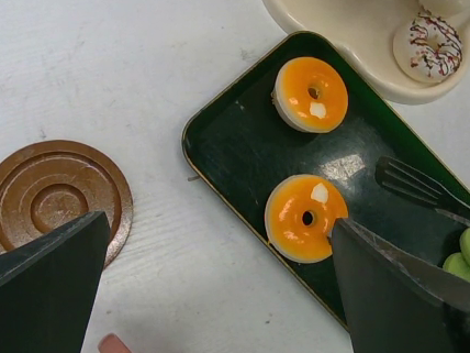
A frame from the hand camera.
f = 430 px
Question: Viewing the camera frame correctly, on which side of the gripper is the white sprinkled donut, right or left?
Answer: right

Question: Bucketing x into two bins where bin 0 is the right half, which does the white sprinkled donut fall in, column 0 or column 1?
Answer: column 0

